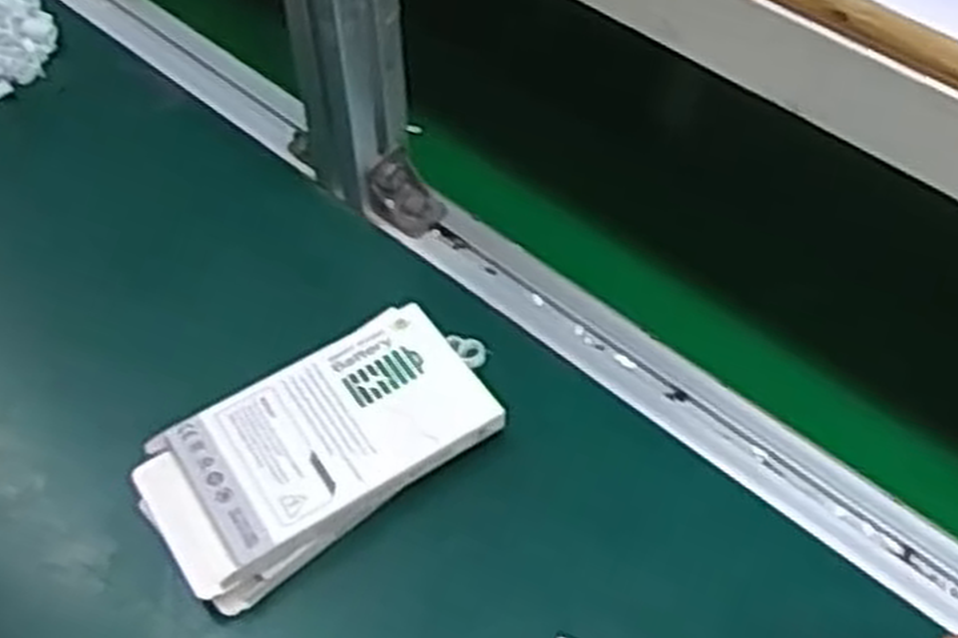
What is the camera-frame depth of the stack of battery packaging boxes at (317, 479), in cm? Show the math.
Opposite edges: (168, 550), (455, 349)
Physical size across the view ≈ 16.2 cm
Size in pixels = √((455 − 168)² + (550 − 349)²) = 350 px
Focal length ≈ 1060 px
Depth = focal length × physical size / size in pixels = 1060 × 16.2 / 350 = 49.1 cm
